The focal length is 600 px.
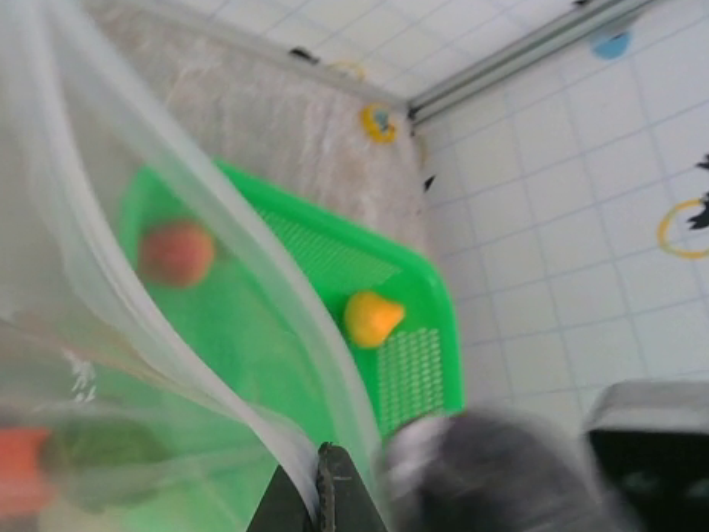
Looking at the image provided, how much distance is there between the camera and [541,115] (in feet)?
2.727

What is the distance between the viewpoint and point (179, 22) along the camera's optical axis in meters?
0.596

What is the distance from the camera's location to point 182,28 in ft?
1.931

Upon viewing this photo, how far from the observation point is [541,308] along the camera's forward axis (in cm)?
81.7

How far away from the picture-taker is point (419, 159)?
942mm

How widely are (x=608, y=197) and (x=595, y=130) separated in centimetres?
8.9

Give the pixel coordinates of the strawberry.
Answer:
[174, 253]

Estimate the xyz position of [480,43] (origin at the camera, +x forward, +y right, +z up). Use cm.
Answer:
(81.3, 16.6, 29.6)

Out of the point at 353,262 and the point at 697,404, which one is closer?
the point at 697,404

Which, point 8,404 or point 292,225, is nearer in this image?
point 8,404

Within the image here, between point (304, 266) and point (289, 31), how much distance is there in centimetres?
31.3

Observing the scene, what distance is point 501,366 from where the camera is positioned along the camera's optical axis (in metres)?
0.847

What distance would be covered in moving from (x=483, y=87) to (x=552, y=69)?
0.308 ft

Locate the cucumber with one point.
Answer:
(103, 445)

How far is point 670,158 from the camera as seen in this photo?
28.78 inches

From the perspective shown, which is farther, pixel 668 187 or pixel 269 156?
pixel 668 187

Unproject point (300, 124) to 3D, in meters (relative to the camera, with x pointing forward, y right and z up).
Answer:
(0.688, -0.063, 0.162)

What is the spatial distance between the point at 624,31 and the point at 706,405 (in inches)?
28.80

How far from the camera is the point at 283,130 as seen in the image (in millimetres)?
662
